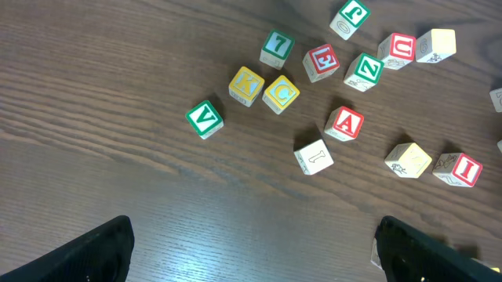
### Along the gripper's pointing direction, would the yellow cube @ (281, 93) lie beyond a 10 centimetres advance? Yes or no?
Yes.

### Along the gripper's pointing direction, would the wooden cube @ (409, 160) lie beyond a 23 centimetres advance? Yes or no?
No.

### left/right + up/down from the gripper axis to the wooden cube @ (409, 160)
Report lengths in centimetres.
Right 17.6 centimetres, down 7.3 centimetres.

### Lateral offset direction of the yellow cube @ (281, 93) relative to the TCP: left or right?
Right.

